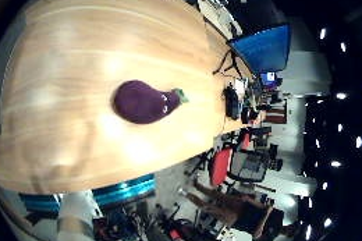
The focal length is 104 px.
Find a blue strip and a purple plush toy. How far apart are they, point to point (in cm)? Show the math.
Blue strip: at (127, 191), depth: about 30.1 cm
Purple plush toy: at (144, 102), depth: about 19.1 cm
Difference across the image: about 29.7 cm
Depth difference = 30.1 - 19.1 = 11.0 cm
Total distance = sqrt(difference across the image^2 + depth difference^2) = sqrt(29.7^2 + 11.0^2) = 31.7 cm
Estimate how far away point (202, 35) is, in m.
0.40
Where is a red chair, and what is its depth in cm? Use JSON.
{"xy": [220, 166], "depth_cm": 112.7}
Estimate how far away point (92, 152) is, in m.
0.19
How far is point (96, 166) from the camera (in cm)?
19.8
